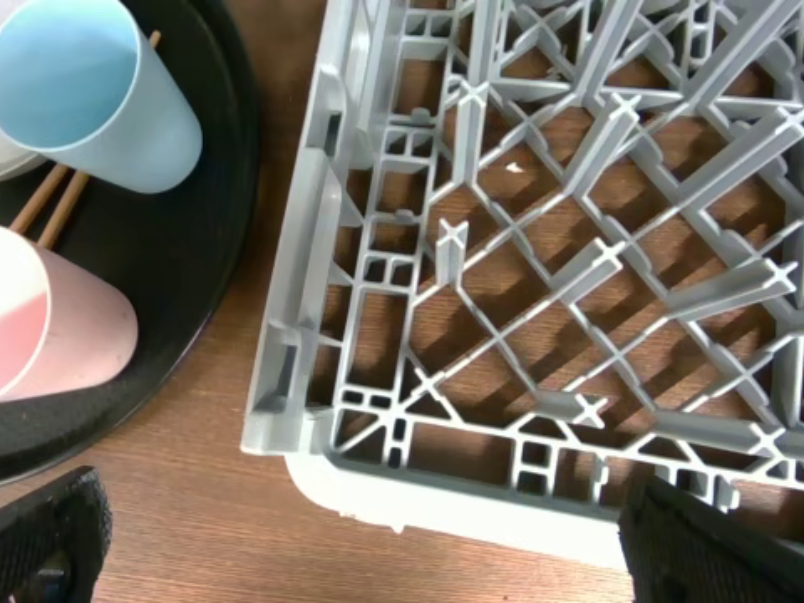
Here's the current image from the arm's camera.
Distance from the claw tips to the cup located at (10, 327) is estimated at 26.1 centimeters.
Laterally, the shallow black tray located at (159, 242) lies away from the gripper tips by 11.6 centimeters left.
For the fingertips to be even with the shallow black tray located at (159, 242), the arm must advance 22.1 centimeters.
